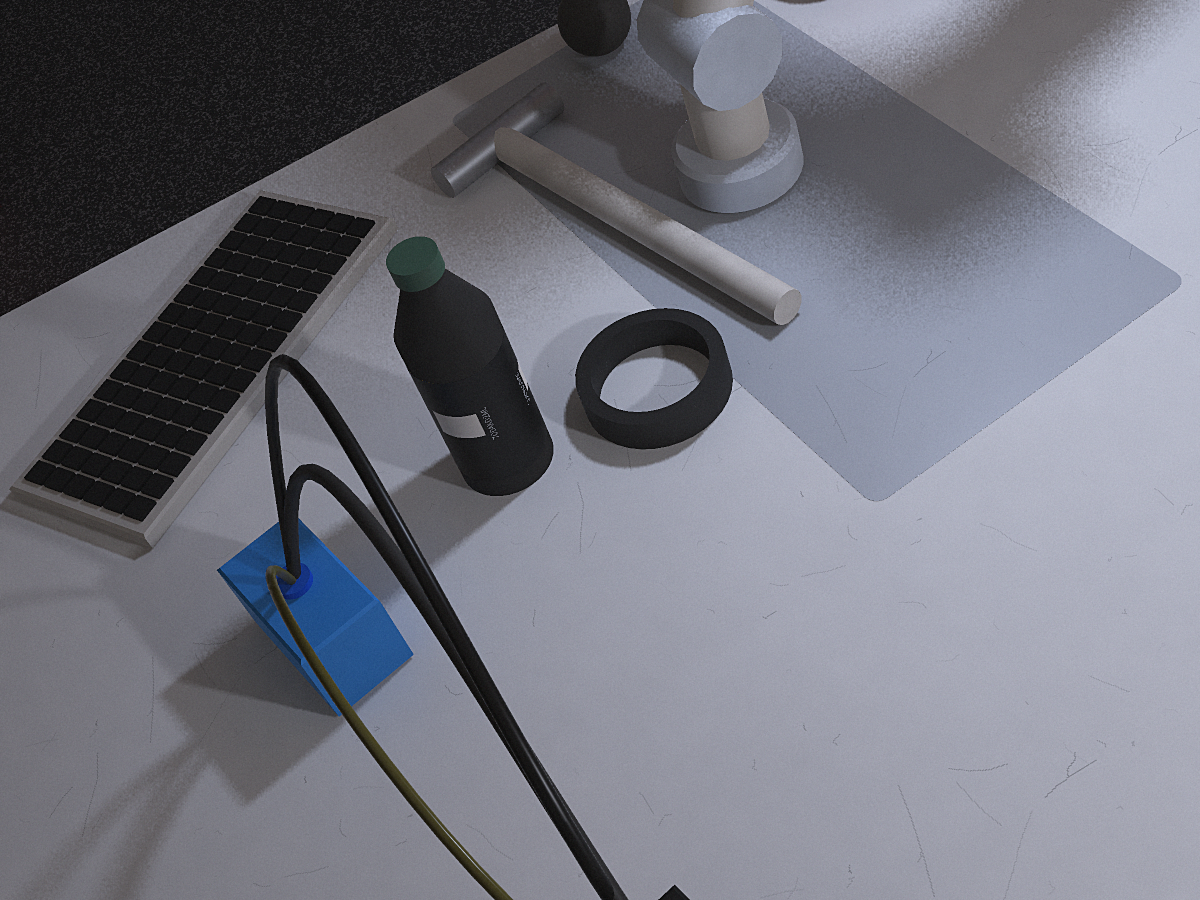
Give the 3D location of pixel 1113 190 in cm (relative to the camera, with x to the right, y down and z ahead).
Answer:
(32.8, -16.6, 105.0)

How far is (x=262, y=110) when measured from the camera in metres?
2.89

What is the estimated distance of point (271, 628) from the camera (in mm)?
921

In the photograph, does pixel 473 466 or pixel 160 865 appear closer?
pixel 160 865

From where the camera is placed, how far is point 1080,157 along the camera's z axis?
1076 mm

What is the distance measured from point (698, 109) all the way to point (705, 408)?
21.4cm

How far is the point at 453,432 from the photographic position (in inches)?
38.45

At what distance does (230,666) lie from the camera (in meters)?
0.99

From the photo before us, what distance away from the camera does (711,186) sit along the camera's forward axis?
43.56 inches

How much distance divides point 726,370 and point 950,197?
0.672 ft

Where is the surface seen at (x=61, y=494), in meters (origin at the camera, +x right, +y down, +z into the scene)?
(-0.360, 0.030, 1.099)

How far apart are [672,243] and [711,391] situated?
13.7 centimetres

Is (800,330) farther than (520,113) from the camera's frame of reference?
No

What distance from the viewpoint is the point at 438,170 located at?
1.20 metres

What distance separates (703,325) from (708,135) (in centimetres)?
14.6

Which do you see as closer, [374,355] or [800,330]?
[800,330]

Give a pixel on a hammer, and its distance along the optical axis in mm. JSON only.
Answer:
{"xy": [608, 203], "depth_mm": 1129}

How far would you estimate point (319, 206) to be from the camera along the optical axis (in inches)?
48.20
